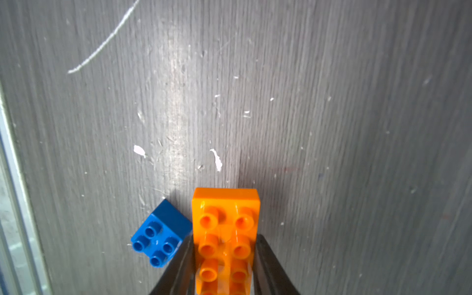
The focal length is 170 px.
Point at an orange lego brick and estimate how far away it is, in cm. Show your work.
Pixel: (225, 209)
Opposite edges: (193, 241), (255, 241)
Apparent span = 255 − 193 = 62 px
Real span ≈ 3.0 cm
Distance from the camera = focal length × real span ÷ apparent span = 170 × 3.0 ÷ 62 = 8.2 cm
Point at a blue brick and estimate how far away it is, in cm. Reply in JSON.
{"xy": [156, 240], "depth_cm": 12.0}
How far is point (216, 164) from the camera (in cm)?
12.0
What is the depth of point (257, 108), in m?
0.108
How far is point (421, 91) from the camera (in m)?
0.093
